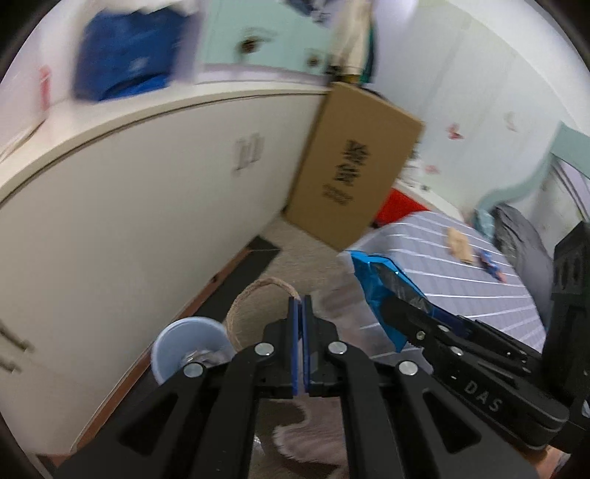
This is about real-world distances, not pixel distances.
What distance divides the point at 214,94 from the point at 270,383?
49.5 centimetres

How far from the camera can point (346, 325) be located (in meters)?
0.254

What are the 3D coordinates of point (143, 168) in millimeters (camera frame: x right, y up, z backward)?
(-273, 140, -321)

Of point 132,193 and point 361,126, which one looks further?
point 361,126

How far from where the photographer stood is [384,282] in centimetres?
16.5

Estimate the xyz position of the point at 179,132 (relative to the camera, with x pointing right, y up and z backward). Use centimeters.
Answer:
(-22.4, 21.8, -35.0)

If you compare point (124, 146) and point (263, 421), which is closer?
point (124, 146)

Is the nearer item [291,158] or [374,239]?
[374,239]

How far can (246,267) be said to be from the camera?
1059 millimetres

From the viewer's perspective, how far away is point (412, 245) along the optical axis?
0.301 meters

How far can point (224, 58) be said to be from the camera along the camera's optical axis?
40.7 cm

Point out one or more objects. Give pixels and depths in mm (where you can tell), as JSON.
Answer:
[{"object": "large cardboard box", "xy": [354, 162], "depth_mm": 976}, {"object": "pale blue bin", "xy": [184, 346]}]

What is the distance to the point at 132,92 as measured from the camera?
291mm

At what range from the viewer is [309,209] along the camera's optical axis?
1.238m

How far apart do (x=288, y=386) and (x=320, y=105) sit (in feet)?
3.557

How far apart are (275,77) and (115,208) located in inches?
27.08

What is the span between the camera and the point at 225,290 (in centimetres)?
94.4

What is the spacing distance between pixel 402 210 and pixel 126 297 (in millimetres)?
1477
